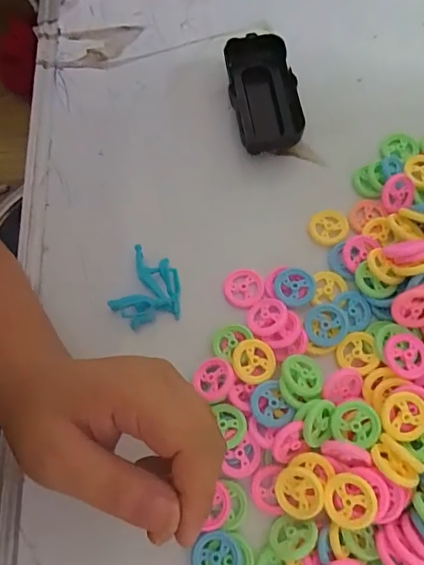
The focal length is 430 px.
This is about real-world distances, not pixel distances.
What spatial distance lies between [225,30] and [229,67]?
0.176 feet

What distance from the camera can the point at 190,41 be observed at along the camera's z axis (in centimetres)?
42.1

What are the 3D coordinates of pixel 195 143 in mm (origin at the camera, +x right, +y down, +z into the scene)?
(-16, -134, 426)

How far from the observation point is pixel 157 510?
175 millimetres

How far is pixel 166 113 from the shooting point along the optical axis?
0.42 meters

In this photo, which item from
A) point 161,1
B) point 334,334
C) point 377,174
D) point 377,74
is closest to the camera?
point 334,334

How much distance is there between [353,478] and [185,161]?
319 mm

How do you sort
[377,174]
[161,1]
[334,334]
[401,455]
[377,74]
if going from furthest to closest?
[161,1], [377,74], [377,174], [334,334], [401,455]

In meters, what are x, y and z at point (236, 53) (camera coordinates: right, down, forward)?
(0.022, -0.200, 0.388)

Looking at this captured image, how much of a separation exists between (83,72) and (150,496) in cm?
38.6

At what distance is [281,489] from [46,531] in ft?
0.51

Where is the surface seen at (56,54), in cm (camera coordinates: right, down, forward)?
(-14.7, -21.6, 42.5)

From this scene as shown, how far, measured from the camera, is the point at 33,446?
190 mm

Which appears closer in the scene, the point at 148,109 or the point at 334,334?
the point at 334,334

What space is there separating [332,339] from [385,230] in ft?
0.31

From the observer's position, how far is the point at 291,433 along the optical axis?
259 millimetres

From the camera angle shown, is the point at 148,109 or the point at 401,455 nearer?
the point at 401,455

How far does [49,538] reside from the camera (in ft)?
0.91

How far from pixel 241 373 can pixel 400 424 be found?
0.10 meters

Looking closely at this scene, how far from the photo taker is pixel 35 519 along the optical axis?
0.28 m

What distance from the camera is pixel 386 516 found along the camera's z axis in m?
0.24

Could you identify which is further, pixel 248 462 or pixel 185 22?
pixel 185 22

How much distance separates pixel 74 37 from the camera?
43.1cm
